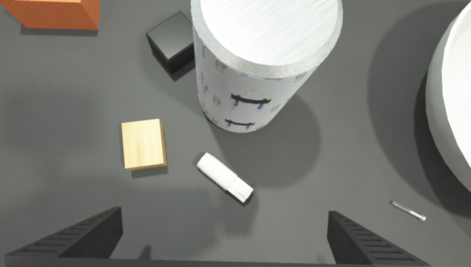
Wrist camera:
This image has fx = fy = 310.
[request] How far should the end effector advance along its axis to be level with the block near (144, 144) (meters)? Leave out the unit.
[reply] 0.063
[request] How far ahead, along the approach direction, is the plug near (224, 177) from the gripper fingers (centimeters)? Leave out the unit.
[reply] 6.4
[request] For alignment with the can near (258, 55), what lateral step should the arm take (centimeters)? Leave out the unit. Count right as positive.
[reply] 1.6
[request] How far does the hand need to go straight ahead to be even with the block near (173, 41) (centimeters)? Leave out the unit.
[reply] 8.6
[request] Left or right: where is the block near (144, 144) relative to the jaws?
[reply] left
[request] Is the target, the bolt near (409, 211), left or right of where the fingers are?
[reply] right
